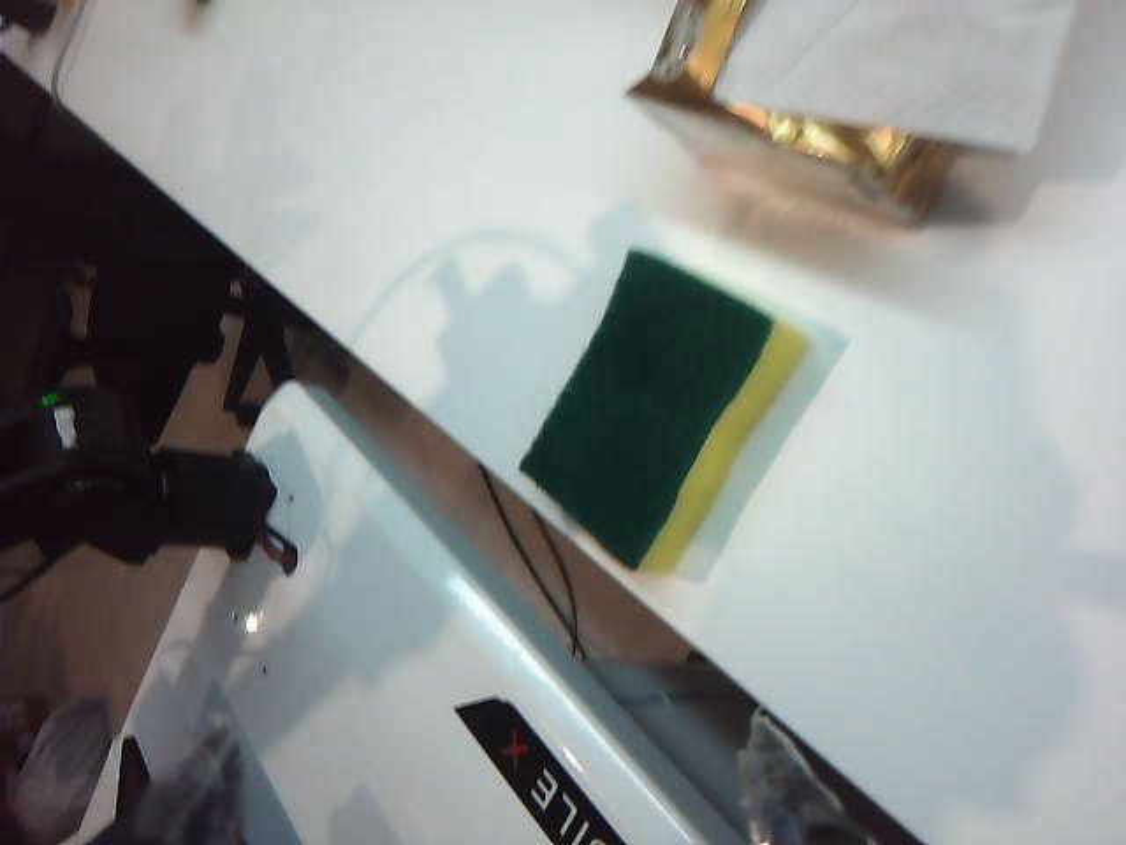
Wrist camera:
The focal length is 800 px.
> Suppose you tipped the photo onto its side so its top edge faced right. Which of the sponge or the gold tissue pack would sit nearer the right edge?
the gold tissue pack
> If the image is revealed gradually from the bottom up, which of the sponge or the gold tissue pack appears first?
the sponge
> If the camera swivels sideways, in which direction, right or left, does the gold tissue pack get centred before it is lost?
right
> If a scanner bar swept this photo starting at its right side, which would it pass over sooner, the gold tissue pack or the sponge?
the gold tissue pack
